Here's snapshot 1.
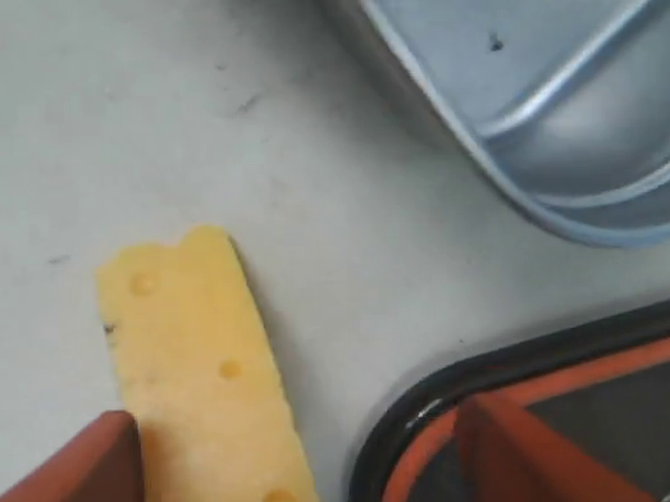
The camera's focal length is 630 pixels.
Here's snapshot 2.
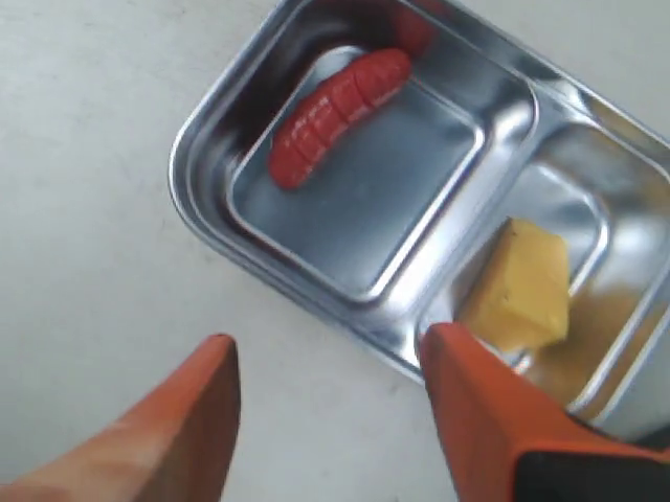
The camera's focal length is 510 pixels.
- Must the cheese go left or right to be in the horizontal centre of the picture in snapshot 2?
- Left.
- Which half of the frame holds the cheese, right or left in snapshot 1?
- Left.
